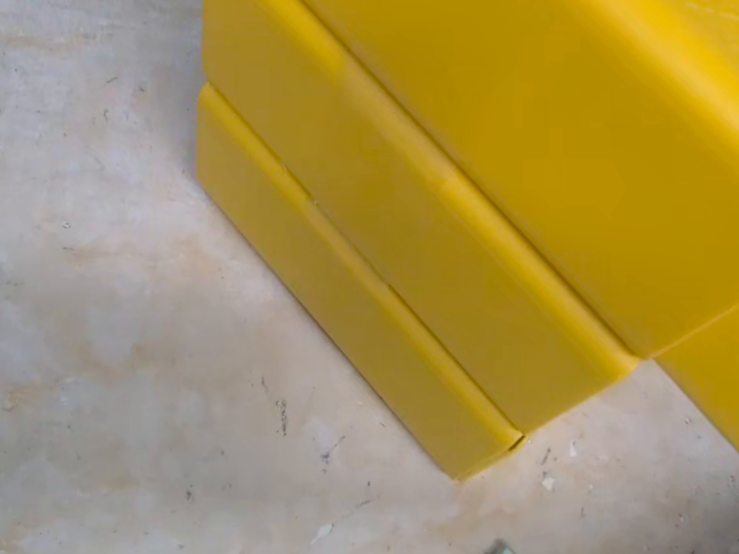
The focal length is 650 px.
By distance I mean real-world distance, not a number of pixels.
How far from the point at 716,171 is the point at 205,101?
212mm

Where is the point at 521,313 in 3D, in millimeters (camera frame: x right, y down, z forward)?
(50, 12, 214)

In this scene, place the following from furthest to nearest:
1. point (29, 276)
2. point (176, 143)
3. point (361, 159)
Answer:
point (176, 143), point (29, 276), point (361, 159)

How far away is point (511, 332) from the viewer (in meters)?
0.224

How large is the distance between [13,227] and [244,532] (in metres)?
0.181

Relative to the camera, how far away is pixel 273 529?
0.944ft

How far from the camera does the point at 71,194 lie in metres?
0.337

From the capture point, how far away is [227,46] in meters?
0.250

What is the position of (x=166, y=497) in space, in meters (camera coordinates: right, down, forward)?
(-0.090, 0.092, 0.283)

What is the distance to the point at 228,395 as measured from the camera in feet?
1.017

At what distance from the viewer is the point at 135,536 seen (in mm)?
273

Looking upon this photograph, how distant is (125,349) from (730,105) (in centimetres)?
26.5

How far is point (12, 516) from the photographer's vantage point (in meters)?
0.265

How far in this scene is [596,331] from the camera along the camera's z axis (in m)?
0.197

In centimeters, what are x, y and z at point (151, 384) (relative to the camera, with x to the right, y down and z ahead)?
(-10.3, 4.8, 30.3)

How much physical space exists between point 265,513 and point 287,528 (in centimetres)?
1.1

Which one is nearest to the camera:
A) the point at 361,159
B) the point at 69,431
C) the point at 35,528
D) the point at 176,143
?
the point at 361,159

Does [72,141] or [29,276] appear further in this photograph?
[72,141]

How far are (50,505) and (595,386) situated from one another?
225 millimetres

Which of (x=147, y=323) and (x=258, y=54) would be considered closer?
(x=258, y=54)

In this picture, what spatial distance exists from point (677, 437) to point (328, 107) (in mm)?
272

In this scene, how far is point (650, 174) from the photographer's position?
156 millimetres

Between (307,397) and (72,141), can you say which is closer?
(307,397)
